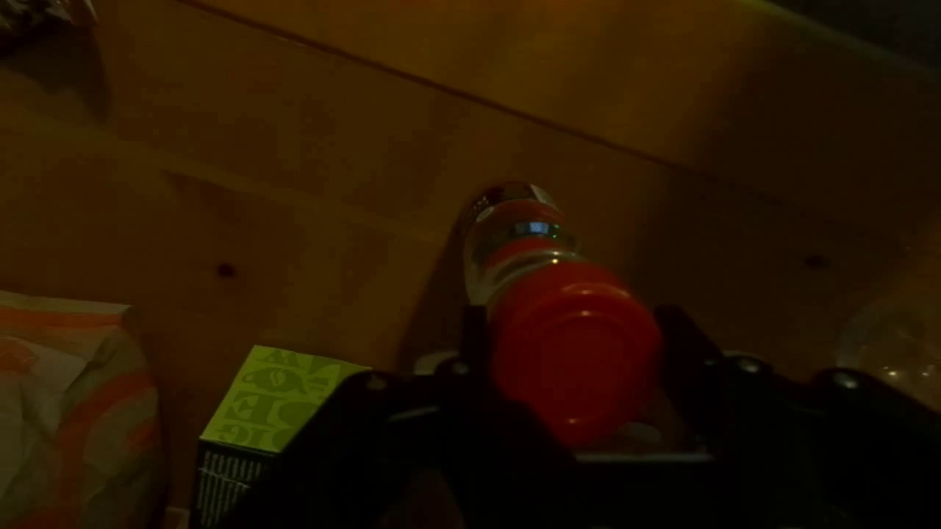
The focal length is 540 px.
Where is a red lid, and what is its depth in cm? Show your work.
Location: (576, 335)
Edge pixels: (511, 285), (638, 413)
Size in pixels = √((638 − 511)² + (413 − 285)²) = 180 px
True size ≈ 5.3 cm
Distance from the camera = focal length × true size ÷ size in pixels = 540 × 5.3 ÷ 180 = 15.9 cm
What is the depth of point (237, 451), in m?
0.233
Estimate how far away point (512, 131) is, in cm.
27.1
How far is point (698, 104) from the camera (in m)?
0.271
